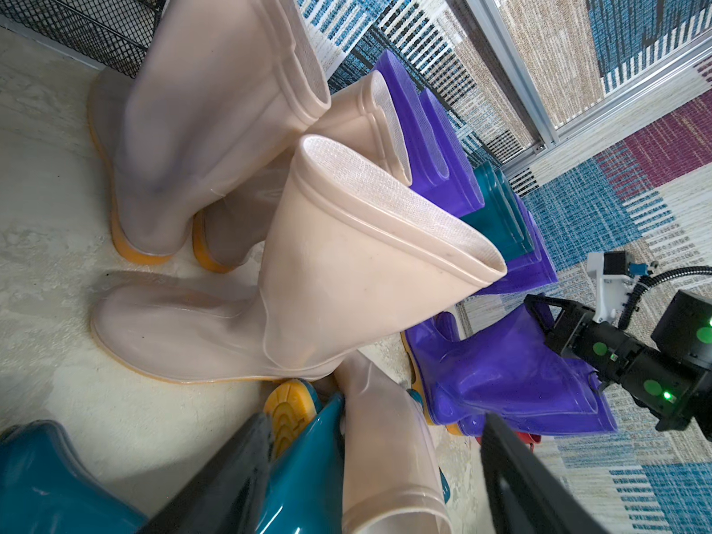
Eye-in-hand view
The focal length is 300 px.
Query: If I pad the canvas so the purple boot at (498, 371) ends up centred, which side needs no padding, right or left?
Result: Left
Query: If a depth image from this camera shows near things brighter, would the beige boot at (370, 260) appear brighter than the purple boot at (498, 371)?
Result: Yes
Query: If you rotated the image a half turn, which side of the purple boot at (498, 371) would the beige boot at (370, 260) be on, right or left?
Result: Right
Query: Discarding the one that sits higher in the picture, which of the purple boot at (498, 371) or the beige boot at (370, 260) is kept?
Result: The purple boot
